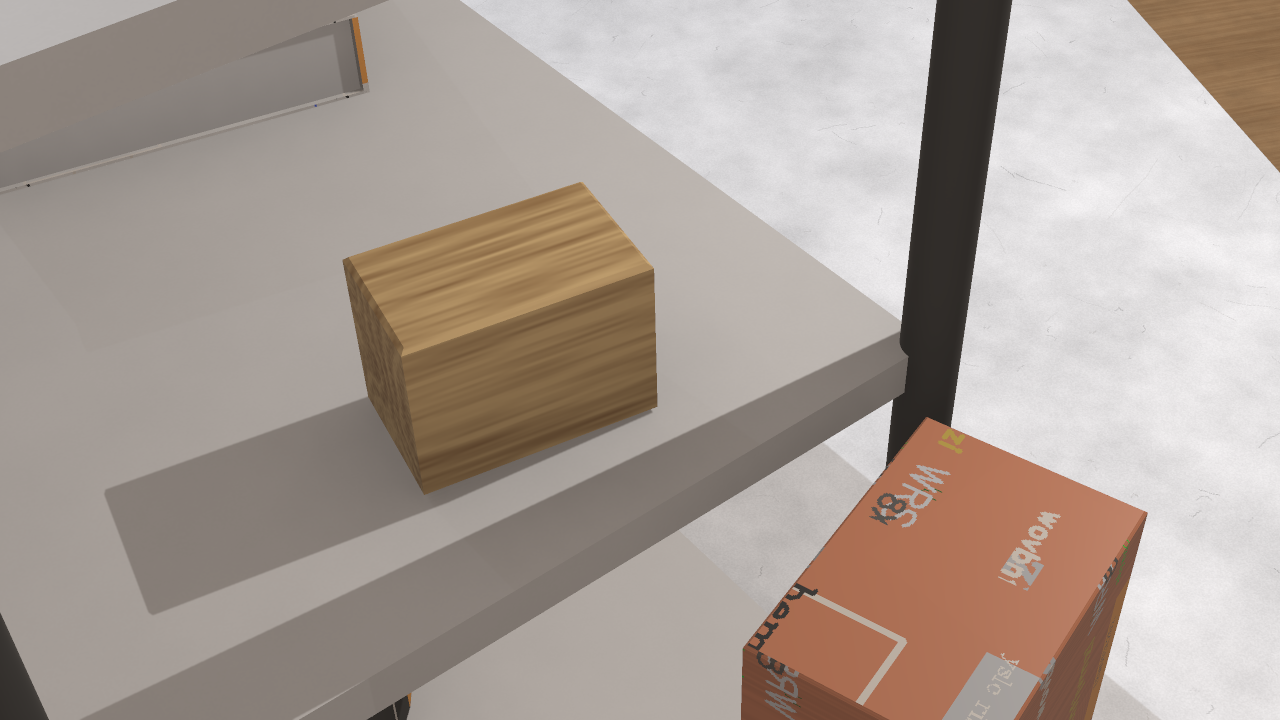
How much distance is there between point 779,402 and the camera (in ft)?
1.455

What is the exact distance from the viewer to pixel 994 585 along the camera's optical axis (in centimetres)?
41.0

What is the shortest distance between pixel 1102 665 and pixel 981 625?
82mm

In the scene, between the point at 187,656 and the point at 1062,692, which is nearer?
the point at 187,656

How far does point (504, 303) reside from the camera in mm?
399

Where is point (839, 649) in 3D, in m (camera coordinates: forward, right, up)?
(0.397, 0.048, -0.069)

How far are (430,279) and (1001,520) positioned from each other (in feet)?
0.516

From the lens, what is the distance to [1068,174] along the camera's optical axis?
0.833 metres

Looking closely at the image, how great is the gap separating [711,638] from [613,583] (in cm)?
4.5

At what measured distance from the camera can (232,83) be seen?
1.754 feet

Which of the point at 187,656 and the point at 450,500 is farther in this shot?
the point at 450,500

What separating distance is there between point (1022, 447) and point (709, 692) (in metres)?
0.189

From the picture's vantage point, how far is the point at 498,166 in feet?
1.721

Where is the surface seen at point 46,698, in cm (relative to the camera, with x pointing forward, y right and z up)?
(37.9, -13.5, -7.7)

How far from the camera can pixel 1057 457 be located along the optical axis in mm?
690

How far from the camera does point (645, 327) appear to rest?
0.421 m

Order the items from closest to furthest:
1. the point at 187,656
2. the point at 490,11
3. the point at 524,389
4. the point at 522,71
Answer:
1. the point at 187,656
2. the point at 524,389
3. the point at 522,71
4. the point at 490,11
